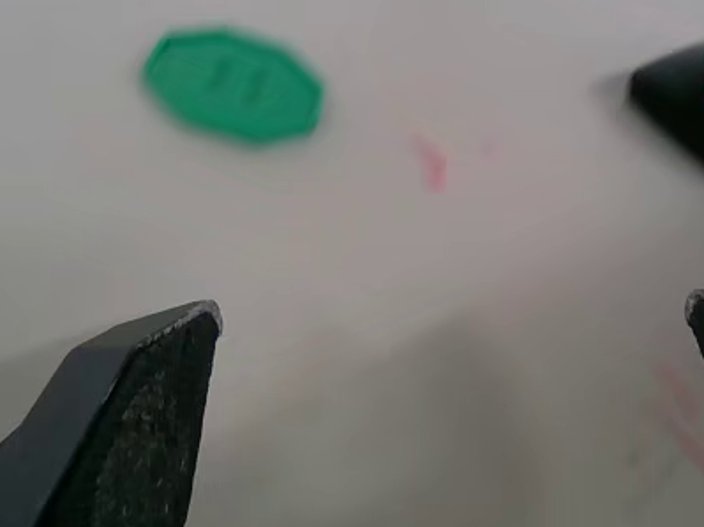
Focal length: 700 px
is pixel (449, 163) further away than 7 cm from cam yes
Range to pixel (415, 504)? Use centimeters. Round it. about 11 cm
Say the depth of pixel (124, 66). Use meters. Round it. about 0.17 m
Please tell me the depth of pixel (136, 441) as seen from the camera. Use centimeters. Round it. about 7 cm
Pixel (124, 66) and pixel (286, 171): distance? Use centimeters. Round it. about 5 cm
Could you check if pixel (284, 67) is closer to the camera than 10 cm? no
